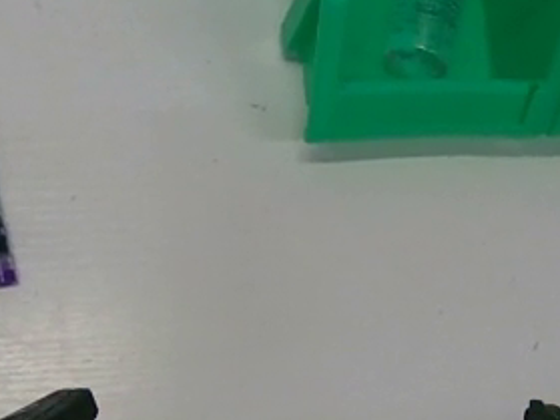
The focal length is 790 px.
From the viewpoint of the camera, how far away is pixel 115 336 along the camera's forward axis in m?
0.340

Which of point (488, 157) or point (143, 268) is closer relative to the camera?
point (143, 268)

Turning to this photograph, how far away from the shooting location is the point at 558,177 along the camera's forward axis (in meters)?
0.406

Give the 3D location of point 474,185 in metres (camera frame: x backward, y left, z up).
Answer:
(-0.395, -0.098, 0.012)

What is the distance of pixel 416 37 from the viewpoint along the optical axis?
380mm

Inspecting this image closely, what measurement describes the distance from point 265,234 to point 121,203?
0.065 metres

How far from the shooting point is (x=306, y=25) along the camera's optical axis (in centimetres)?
35.5

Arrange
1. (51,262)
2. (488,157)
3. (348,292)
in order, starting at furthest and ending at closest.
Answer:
(488,157), (348,292), (51,262)

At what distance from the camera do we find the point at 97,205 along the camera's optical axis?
13.97 inches

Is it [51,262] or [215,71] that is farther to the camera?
[215,71]

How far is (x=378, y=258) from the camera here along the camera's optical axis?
37.4 cm

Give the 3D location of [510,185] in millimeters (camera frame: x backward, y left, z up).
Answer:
(-399, -117, 12)

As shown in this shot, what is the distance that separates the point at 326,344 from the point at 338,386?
20mm

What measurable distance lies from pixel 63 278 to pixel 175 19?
13.3cm

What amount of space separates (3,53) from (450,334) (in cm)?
23.9

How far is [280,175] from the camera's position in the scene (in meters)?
0.376

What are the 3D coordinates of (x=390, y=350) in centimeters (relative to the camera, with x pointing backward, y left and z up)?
(-36.2, -5.2, -6.6)

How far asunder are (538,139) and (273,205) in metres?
0.146

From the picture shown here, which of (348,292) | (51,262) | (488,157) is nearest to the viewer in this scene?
(51,262)

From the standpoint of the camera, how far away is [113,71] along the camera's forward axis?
1.225 ft

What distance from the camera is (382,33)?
403 millimetres

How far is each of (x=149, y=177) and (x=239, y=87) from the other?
0.062 meters
